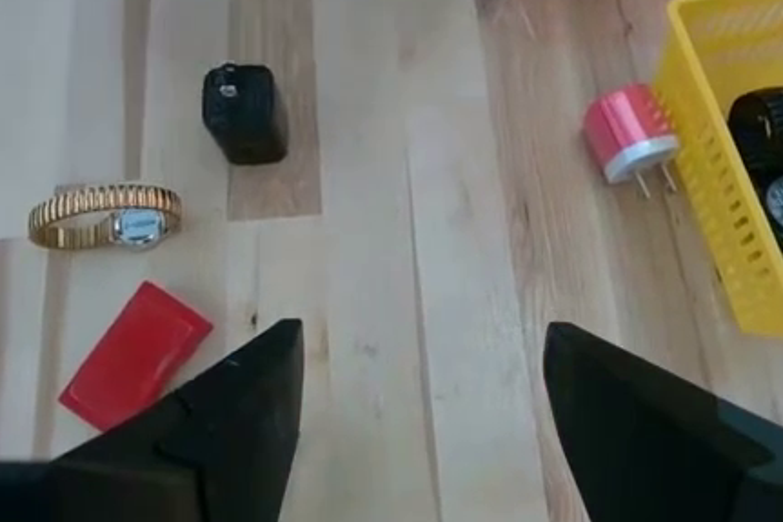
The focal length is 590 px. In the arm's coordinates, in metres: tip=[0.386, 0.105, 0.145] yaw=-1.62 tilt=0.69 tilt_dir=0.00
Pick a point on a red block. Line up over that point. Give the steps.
Red block: pixel (133, 357)
Where the gripper would land: (409, 405)
Error right in the picture ≈ -0.118 m
Error up in the picture ≈ 0.019 m
Picture right, in the arm's axes = (cos(yaw), sin(yaw)) = (cos(-1.62), sin(-1.62)) = (-0.049, -0.999)
Picture up, in the arm's axes = (-sin(yaw), cos(yaw)) = (0.999, -0.049)
Move = error right * picture right + error up * picture up = -0.118 * (-0.049, -0.999) + 0.019 * (0.999, -0.049) = (0.025, 0.117) m
New position = tip + move = (0.386, 0.105) + (0.025, 0.117) = (0.411, 0.222) m
Distance to move = sqrt(0.025^2 + 0.117^2) = 0.120 m
Already lined up (within 0.02 m)? 0.120 >= 0.02, so no
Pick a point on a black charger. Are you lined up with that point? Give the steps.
Black charger: pixel (242, 111)
Where the gripper would land: (409, 405)
Error right in the picture ≈ -0.072 m
Error up in the picture ≈ 0.123 m
Picture right, in the arm's axes = (cos(yaw), sin(yaw)) = (cos(-1.62), sin(-1.62)) = (-0.049, -0.999)
Picture up, in the arm's axes = (-sin(yaw), cos(yaw)) = (0.999, -0.049)
Move = error right * picture right + error up * picture up = -0.072 * (-0.049, -0.999) + 0.123 * (0.999, -0.049) = (0.126, 0.066) m
New position = tip + move = (0.386, 0.105) + (0.126, 0.066) = (0.512, 0.171) m
Distance to move = sqrt(0.126^2 + 0.066^2) = 0.142 m
Lined up (within 0.02 m)? 0.142 >= 0.02, so no
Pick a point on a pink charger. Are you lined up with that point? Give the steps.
Pink charger: pixel (627, 137)
Where the gripper would land: (409, 405)
Error right in the picture ≈ 0.098 m
Error up in the picture ≈ 0.112 m
Picture right, in the arm's axes = (cos(yaw), sin(yaw)) = (cos(-1.62), sin(-1.62)) = (-0.049, -0.999)
Picture up, in the arm's axes = (-sin(yaw), cos(yaw)) = (0.999, -0.049)
Move = error right * picture right + error up * picture up = 0.098 * (-0.049, -0.999) + 0.112 * (0.999, -0.049) = (0.107, -0.103) m
New position = tip + move = (0.386, 0.105) + (0.107, -0.103) = (0.493, 0.002) m
Distance to move = sqrt(0.107^2 + (-0.103)^2) = 0.149 m
Lined up (within 0.02 m)? 0.149 >= 0.02, so no
